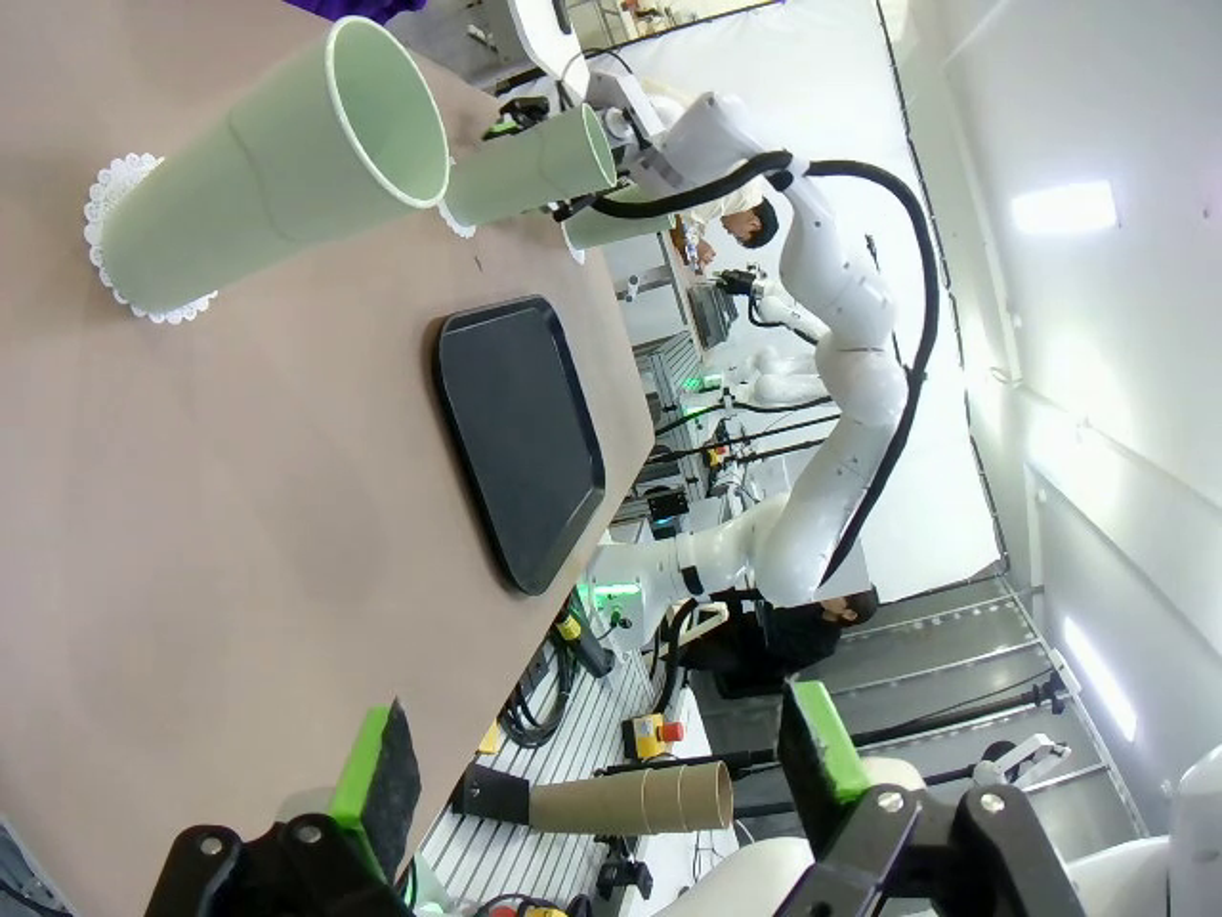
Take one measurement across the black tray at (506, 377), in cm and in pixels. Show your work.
Actual size: about 26.5 cm
Edge pixels: (483, 308), (563, 559)
Size in pixels = sqrt((563 - 483)^2 + (559 - 308)^2) = 263 px
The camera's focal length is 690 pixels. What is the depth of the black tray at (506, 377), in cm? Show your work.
Distance from the camera = focal length * actual size / size in pixels = 690 * 26.5 / 263 = 69.5 cm
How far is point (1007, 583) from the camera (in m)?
4.222
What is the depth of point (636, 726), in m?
1.197
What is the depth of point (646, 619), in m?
1.180
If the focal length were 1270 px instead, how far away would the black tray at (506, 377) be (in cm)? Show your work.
Distance from the camera = focal length * actual size / size in pixels = 1270 * 26.5 / 263 = 128.0 cm
